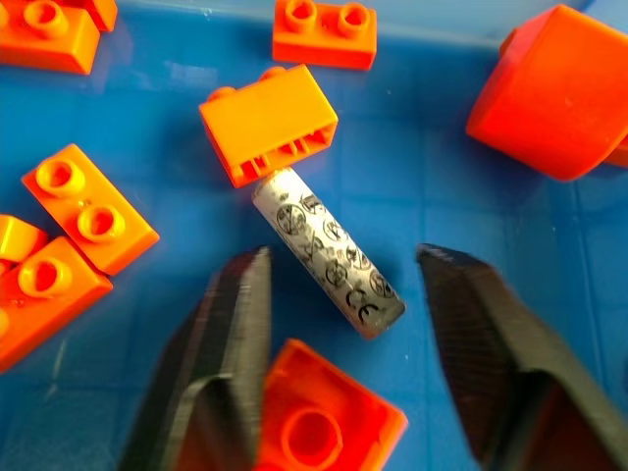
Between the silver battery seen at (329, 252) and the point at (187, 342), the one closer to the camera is the point at (187, 342).
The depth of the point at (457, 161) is 12.6 cm.
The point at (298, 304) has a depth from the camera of 11.0 cm.
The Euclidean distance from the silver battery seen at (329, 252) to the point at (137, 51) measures 9.3 cm.
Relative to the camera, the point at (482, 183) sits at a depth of 12.5 cm.
